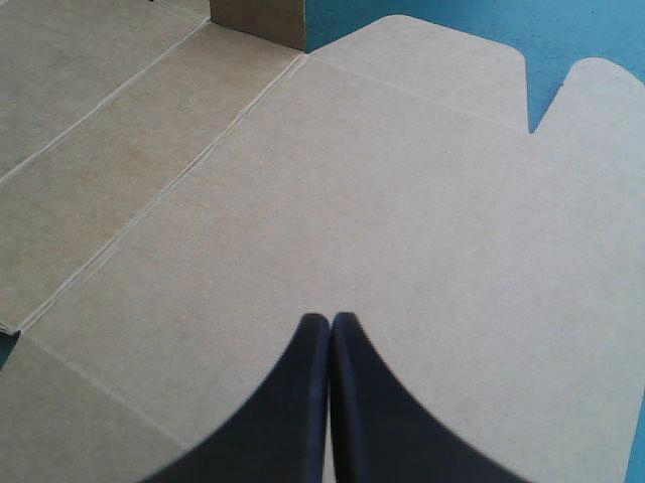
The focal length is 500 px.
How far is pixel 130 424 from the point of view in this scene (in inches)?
9.13

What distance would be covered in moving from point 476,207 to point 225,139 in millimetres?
173

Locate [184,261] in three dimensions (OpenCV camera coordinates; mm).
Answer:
(-78, 25, 285)

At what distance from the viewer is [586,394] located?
246 mm

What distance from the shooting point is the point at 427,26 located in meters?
0.429

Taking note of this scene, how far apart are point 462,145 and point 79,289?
0.256 m

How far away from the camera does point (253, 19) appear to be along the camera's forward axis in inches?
16.15

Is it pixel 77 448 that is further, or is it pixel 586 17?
pixel 586 17

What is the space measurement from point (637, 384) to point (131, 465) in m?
0.244

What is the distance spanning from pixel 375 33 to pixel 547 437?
1.069 feet

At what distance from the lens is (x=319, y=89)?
1.244 ft

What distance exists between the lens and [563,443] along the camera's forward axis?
0.233 meters

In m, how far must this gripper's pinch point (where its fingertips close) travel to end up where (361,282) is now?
0.159

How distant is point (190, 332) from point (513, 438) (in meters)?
0.165

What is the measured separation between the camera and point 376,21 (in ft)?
1.422

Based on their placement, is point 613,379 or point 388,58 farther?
point 388,58

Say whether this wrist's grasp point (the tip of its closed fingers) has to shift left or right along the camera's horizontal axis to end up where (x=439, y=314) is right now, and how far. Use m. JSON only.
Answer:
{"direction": "right", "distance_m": 0.062}

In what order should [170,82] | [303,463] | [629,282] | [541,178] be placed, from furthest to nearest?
[170,82], [541,178], [629,282], [303,463]

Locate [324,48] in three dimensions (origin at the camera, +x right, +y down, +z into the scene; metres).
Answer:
(0.002, -0.139, 0.410)

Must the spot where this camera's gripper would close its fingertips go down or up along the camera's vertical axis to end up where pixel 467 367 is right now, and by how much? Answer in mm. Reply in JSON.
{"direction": "down", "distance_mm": 43}

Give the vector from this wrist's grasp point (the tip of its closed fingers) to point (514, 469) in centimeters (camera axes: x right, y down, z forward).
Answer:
(8.5, 8.1, 10.3)

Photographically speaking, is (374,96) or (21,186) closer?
(21,186)

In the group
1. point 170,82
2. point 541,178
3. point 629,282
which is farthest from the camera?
point 170,82

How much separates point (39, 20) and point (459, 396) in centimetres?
43.6

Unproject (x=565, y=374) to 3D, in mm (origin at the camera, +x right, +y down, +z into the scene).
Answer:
(122, 79, 251)

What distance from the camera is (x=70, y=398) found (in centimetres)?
23.8

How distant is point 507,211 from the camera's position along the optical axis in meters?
0.311
